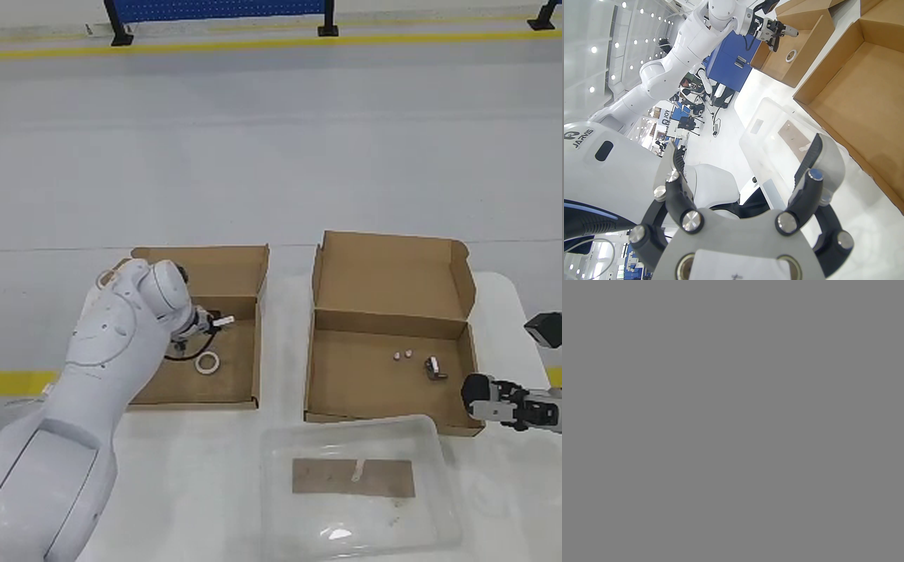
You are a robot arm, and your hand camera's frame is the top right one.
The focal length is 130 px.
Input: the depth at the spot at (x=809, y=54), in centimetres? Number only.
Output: 36.8
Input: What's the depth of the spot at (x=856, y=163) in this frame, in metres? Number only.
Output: 0.248
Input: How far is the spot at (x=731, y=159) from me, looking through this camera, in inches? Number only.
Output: 90.2
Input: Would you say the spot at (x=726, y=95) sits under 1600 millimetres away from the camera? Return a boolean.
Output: false
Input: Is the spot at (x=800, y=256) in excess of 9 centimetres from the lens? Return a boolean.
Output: false
